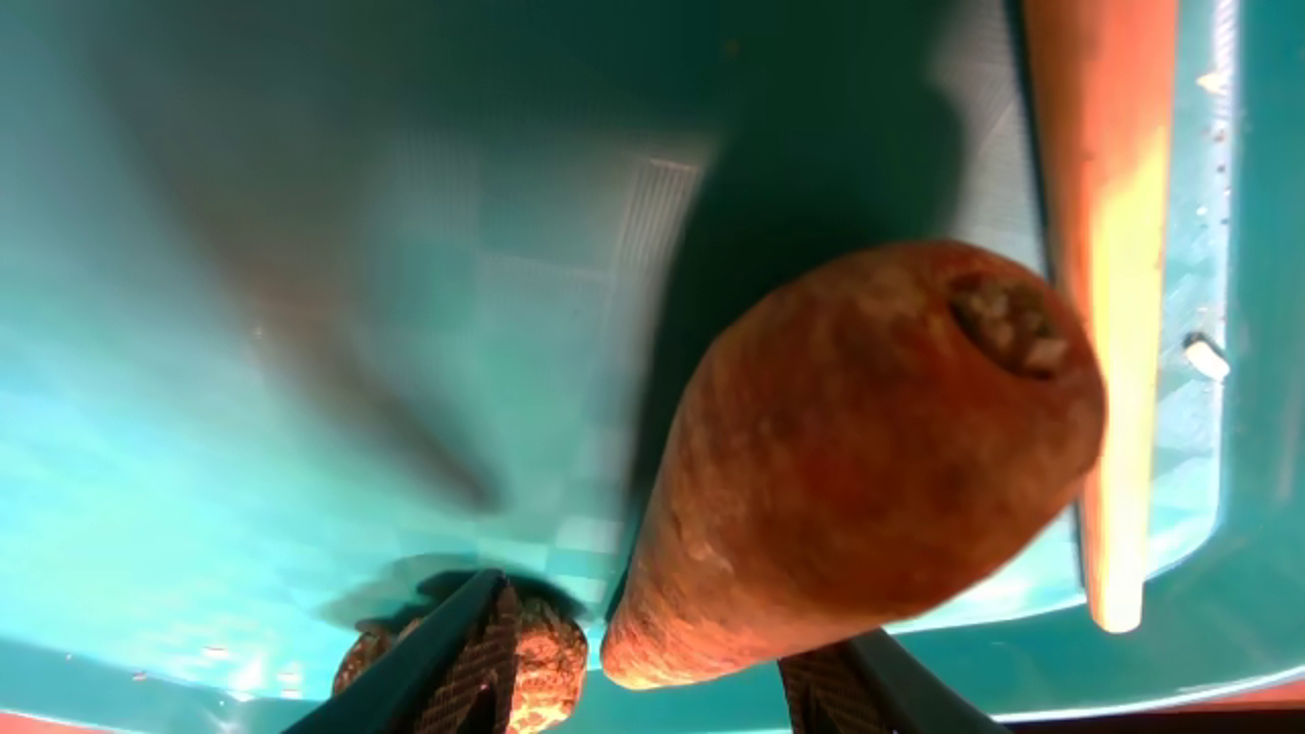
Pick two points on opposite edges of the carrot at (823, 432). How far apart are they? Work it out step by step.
Actual size ≈ 2.7 cm
Edges: (776, 290), (887, 623)
Size in pixels = sqrt((887 - 776)^2 + (623 - 290)^2) = 351 px
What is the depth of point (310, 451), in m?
0.092
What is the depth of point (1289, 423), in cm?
7.1
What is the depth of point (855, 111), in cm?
4.9
